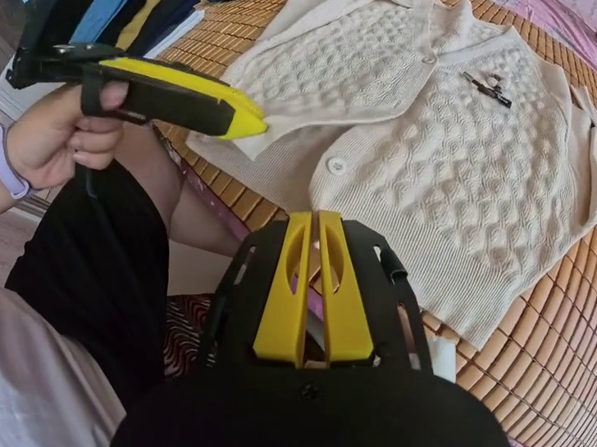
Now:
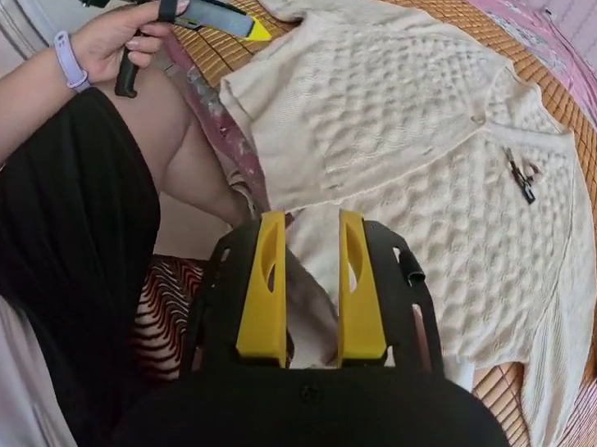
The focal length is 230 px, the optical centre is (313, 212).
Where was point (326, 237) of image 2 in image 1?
hidden
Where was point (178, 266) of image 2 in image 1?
[183, 303]
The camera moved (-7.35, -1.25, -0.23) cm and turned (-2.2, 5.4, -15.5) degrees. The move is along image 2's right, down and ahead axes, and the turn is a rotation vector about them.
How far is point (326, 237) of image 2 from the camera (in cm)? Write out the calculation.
Same point in image 1: hidden, so can't triangulate
Depth by eye ≈ 21.0 cm
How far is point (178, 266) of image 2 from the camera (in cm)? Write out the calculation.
Same point in image 1: (183, 303)
Lens distortion: too large to triangulate
Depth by eye ≈ 33.6 cm
